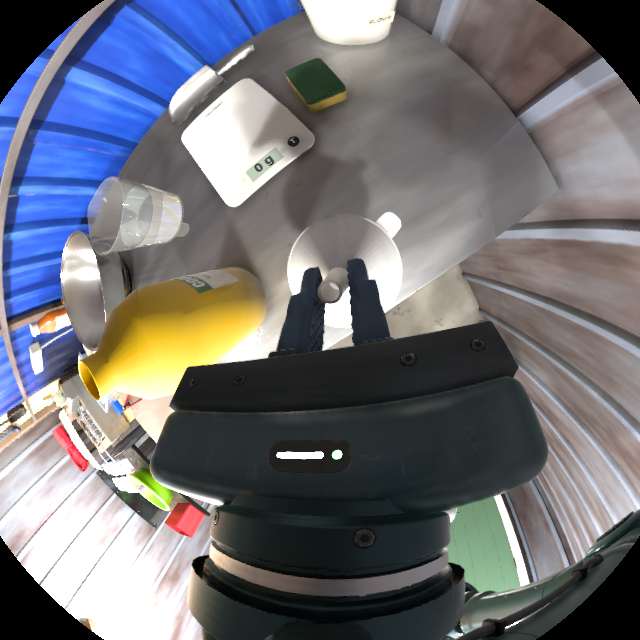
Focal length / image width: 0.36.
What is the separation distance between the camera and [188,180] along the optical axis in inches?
12.66

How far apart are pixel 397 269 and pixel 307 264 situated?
0.279ft

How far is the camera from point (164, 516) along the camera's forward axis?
46.90 inches

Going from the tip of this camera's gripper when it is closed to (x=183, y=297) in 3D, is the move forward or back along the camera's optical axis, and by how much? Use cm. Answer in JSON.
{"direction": "forward", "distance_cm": 4.2}

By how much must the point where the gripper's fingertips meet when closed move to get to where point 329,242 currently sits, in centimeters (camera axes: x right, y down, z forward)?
(-0.3, -3.4, 3.2)

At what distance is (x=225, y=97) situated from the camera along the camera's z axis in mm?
248

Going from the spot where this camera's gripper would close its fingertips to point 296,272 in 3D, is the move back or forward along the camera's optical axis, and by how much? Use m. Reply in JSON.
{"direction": "forward", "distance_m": 0.063}

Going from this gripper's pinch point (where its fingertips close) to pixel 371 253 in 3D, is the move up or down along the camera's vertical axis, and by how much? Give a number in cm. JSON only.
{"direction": "up", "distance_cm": 2.5}

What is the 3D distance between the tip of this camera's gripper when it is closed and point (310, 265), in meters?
0.04

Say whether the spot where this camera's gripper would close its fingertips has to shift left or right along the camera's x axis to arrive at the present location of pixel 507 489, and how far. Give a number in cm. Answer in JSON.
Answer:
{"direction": "right", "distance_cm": 2.8}

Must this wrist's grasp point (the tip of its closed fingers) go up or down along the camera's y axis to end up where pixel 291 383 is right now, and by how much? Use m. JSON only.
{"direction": "down", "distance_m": 0.046}

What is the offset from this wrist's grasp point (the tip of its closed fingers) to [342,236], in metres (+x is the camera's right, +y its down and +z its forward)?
(0.008, -0.040, 0.033)

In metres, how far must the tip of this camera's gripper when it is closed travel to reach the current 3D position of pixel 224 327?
0.15

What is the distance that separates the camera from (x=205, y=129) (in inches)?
10.71

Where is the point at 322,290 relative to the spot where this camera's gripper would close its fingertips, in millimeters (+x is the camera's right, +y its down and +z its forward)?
(-9, 13, -31)

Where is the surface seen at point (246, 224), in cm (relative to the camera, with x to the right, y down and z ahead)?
(-11.6, -15.0, 33.3)

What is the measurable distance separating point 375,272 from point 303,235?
0.08m

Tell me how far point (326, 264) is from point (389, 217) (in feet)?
0.31

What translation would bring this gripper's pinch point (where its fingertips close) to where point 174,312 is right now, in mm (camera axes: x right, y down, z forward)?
(-136, 22, 24)

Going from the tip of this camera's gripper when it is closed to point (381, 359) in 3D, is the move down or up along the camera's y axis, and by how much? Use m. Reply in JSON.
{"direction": "down", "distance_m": 0.039}
